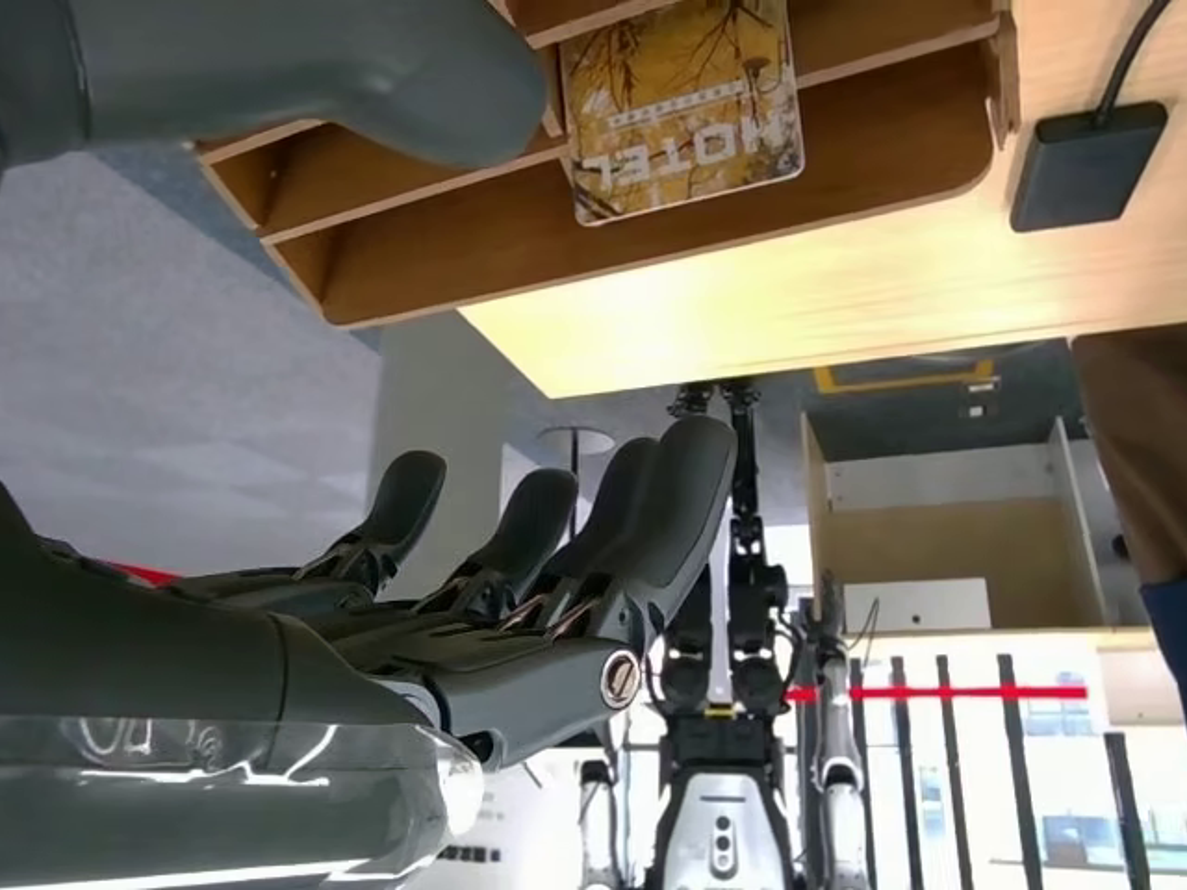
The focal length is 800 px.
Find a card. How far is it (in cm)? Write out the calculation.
Position in the image: (683, 102)
Endpoints: (568, 129), (794, 75)
Size in pixels = sqrt((794 - 568)**2 + (129 - 75)**2) = 232 px
Physical size ~ 5.1 cm
Distance from the camera = focal length * physical size / size in pixels = 800 * 5.1 / 232 = 17.6 cm
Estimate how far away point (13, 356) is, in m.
1.97
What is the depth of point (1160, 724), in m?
2.06
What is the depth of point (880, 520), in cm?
261.4
